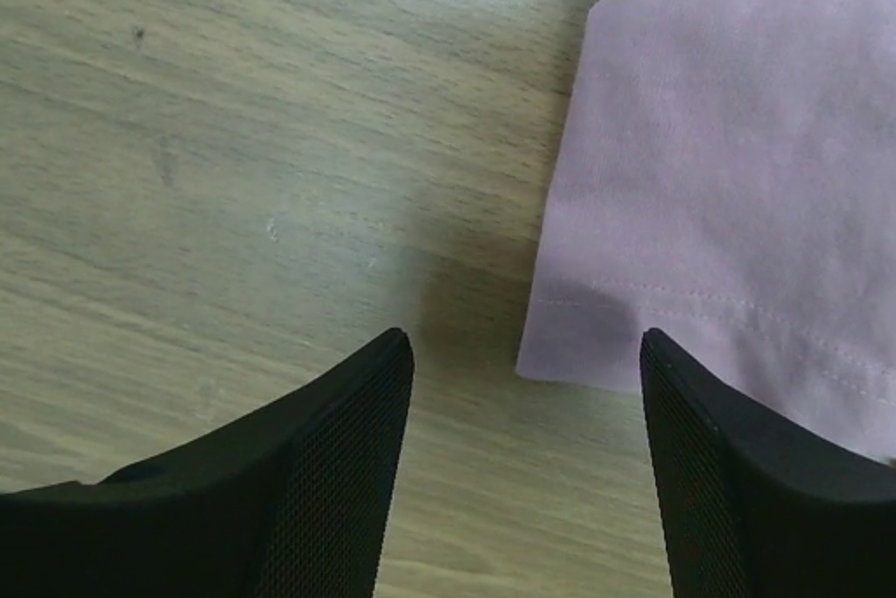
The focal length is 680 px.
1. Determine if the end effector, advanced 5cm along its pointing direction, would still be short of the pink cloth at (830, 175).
no
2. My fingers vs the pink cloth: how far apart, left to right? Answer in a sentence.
Measured sideways from the fingers, the position of the pink cloth is 6.7cm to the right.
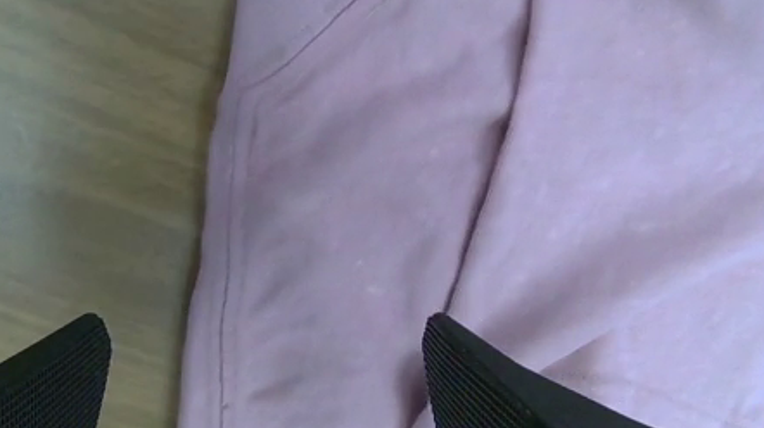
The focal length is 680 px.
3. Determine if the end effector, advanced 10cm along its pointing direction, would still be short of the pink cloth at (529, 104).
no
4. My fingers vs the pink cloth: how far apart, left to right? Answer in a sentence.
Measured sideways from the fingers, the position of the pink cloth is 7.3cm to the right.
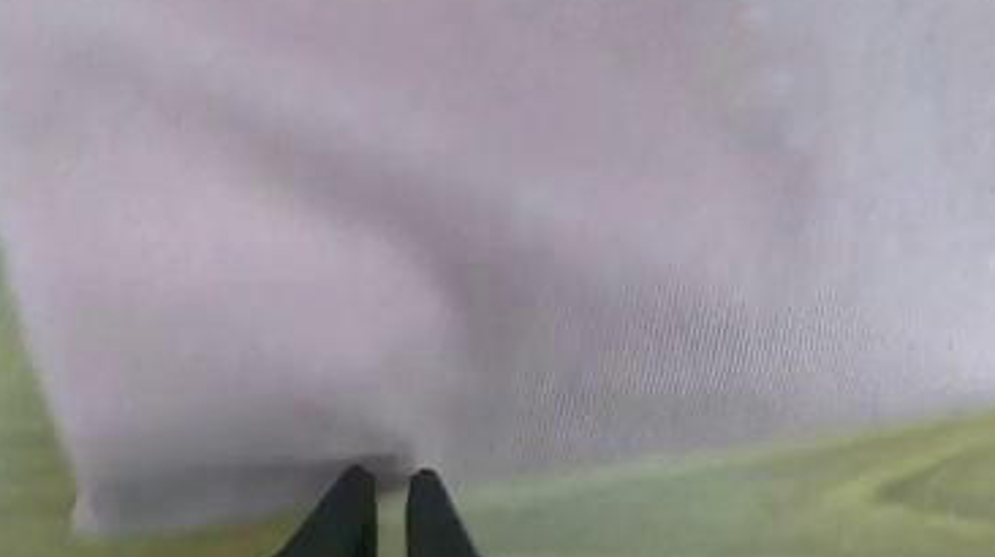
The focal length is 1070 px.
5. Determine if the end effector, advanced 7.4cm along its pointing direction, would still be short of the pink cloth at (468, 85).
no
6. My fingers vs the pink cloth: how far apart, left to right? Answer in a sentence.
Measured sideways from the fingers, the position of the pink cloth is 1.1cm to the right.
